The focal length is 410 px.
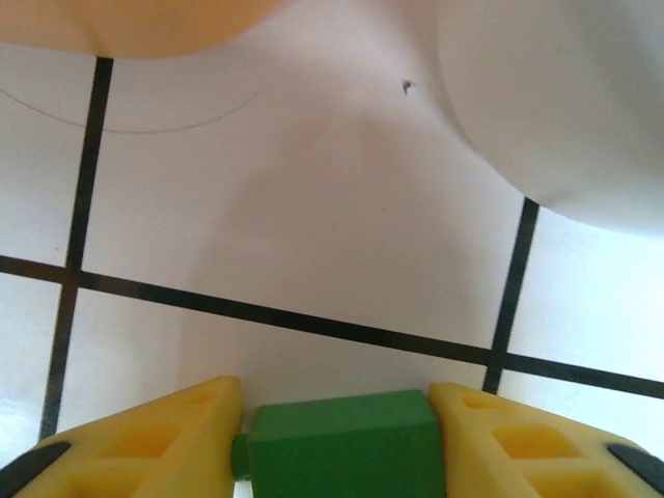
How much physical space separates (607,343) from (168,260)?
10.2cm

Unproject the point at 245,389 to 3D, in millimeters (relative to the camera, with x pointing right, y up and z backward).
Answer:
(-20, -32, -95)

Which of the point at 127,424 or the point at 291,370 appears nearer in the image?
the point at 127,424

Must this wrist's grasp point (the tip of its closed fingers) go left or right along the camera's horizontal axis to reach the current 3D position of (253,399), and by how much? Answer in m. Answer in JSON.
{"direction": "left", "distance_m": 0.019}

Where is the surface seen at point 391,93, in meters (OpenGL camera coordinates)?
(0.013, 0.035, -0.090)

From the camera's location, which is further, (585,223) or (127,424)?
(585,223)

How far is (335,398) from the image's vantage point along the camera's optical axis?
3.70 inches

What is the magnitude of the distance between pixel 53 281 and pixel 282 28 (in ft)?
0.25

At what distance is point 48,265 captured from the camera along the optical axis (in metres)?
0.09

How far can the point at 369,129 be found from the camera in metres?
0.09

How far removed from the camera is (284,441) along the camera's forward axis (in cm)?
7.8

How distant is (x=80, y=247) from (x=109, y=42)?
4.4cm

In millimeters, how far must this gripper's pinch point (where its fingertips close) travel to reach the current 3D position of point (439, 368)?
25

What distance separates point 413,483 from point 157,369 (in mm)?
61

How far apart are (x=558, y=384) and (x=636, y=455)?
0.03 m

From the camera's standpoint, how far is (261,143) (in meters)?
0.09

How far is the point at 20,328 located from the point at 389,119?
9.7 cm

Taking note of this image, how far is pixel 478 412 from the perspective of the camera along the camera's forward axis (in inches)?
2.96

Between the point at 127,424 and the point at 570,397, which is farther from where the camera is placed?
the point at 570,397

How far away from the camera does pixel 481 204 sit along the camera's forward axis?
0.09 m

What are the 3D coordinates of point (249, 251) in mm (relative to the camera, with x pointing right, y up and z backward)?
(-18, 0, -93)

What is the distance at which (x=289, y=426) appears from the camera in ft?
0.27

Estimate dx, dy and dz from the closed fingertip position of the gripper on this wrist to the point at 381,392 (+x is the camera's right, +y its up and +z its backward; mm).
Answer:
(10, 2, -1)

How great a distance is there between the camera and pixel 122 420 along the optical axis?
7.2 cm
